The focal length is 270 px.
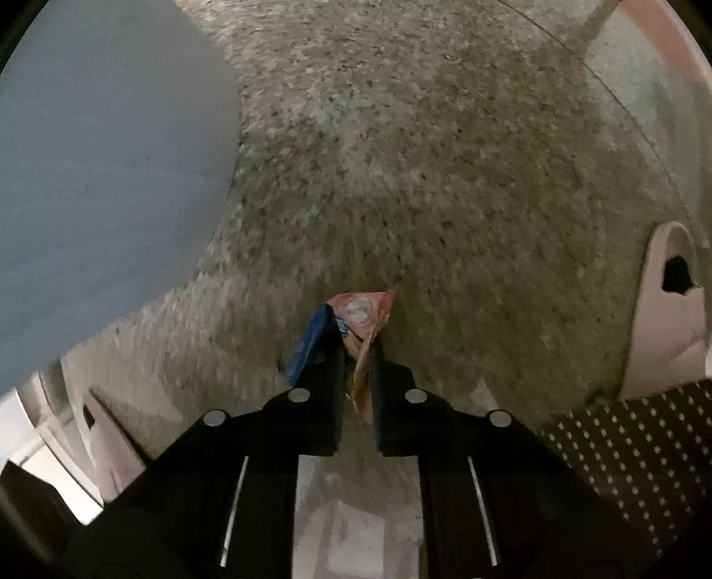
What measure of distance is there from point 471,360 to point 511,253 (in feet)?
0.227

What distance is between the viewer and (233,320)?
7.07 inches

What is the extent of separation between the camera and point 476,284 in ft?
0.484

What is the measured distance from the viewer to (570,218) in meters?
0.132

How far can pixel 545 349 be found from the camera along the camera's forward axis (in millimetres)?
149

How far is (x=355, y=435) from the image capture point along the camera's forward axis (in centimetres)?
16.9

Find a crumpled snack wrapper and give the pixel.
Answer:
(356,318)

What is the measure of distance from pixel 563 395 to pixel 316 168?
248mm

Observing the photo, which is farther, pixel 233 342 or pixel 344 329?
pixel 233 342

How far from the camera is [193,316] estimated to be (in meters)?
0.182

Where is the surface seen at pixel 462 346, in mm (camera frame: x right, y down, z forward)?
(63, 42, 152)

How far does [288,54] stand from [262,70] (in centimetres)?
2.2

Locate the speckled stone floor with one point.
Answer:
(422, 156)

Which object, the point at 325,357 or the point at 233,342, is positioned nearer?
the point at 325,357

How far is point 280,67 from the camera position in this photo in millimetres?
149

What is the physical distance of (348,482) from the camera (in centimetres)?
18.2

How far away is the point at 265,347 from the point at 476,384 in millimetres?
144

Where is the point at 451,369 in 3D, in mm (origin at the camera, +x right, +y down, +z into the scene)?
(58, 58, 156)

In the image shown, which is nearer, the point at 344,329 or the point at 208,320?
the point at 344,329
